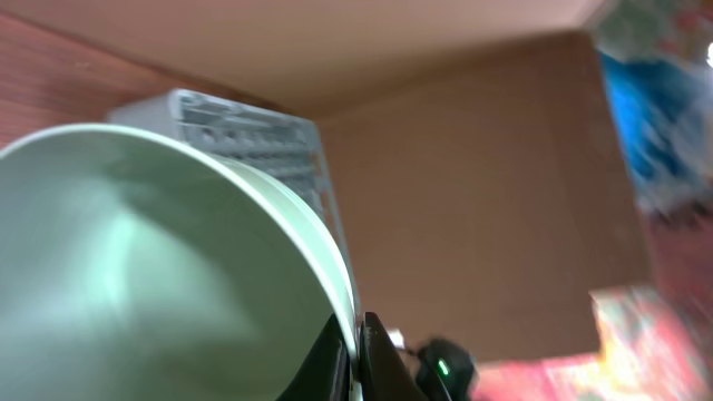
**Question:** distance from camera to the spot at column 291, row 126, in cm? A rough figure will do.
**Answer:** 77 centimeters

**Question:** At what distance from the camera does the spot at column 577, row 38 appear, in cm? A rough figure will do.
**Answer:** 85 centimeters

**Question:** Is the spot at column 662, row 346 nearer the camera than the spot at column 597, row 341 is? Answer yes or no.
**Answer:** no

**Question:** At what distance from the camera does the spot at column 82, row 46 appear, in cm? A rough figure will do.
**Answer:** 44 centimeters

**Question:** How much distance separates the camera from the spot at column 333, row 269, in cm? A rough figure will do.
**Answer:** 9 centimeters

